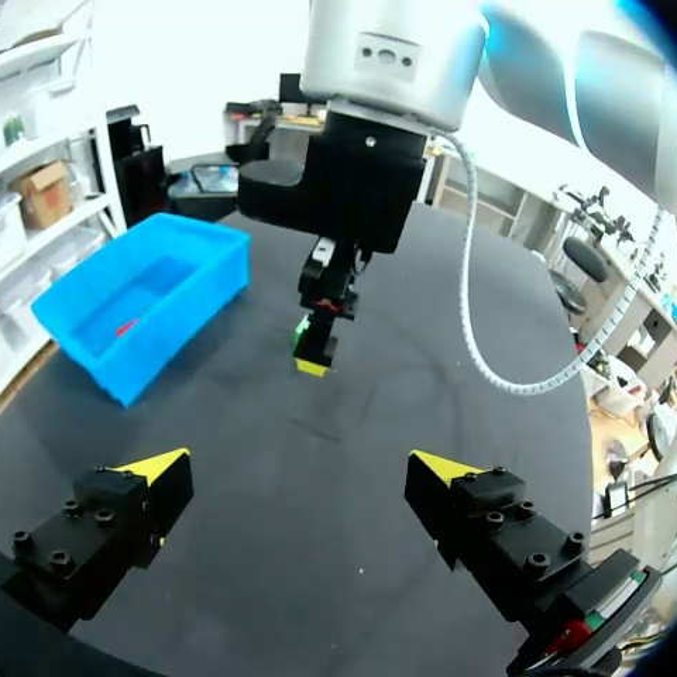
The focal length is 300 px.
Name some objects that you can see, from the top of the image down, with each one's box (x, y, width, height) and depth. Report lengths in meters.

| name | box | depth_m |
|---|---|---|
| blue plastic bin | [32, 214, 218, 192] | 0.324 |
| white storage bin | [39, 226, 67, 53] | 1.073 |

